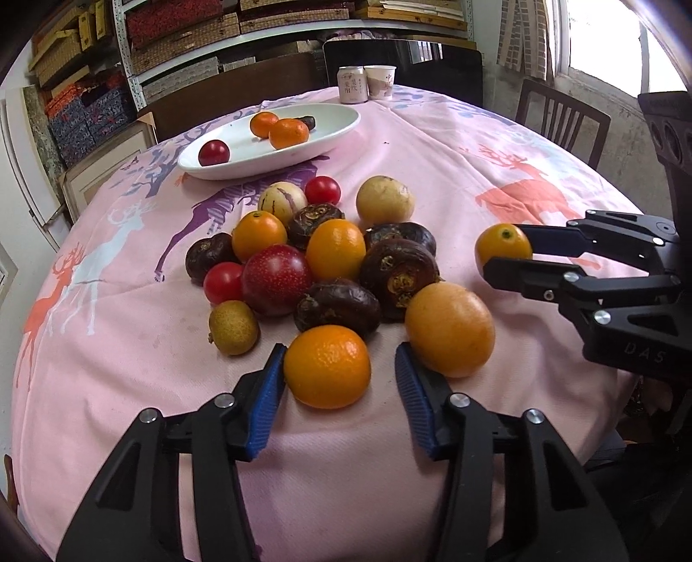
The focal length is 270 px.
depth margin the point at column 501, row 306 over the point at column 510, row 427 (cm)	7.1
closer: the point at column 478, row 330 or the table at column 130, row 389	point at column 478, row 330
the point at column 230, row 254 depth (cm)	16.7
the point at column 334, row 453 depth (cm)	9.0
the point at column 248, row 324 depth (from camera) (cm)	12.9
